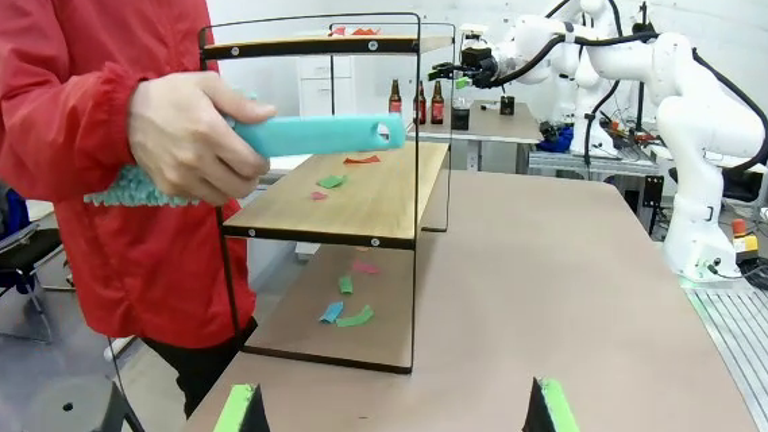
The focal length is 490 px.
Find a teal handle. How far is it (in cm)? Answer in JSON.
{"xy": [350, 132], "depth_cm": 35.0}
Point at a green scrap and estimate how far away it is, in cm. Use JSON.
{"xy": [365, 315], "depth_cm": 62.9}
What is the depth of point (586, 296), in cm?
66.1
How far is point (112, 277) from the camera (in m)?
0.642
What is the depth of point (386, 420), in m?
0.456
